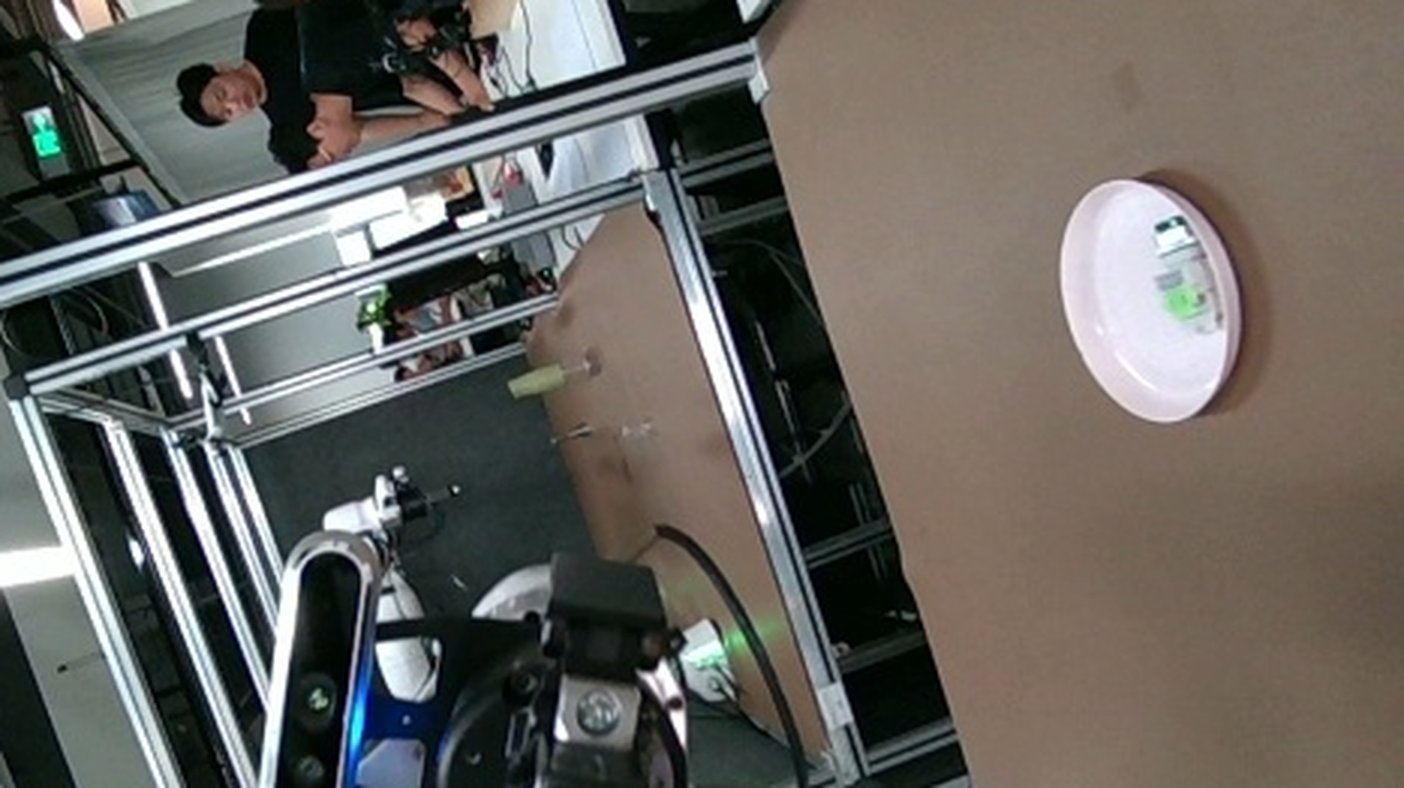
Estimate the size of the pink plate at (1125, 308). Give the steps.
Real size ≈ 18.0 cm
Edge pixels: (1149, 184), (1149, 419)
Apparent size = 419 − 184 = 235 px
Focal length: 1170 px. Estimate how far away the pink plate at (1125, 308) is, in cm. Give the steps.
Distance = focal length × real size / apparent size = 1170 × 18.0 / 235 = 89.6 cm
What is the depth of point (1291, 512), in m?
0.81
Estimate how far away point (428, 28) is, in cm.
280.6
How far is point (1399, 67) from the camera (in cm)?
62.0
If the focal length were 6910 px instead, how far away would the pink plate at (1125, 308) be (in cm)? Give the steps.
Distance = focal length × real size / apparent size = 6910 × 18.0 / 235 = 529.3 cm
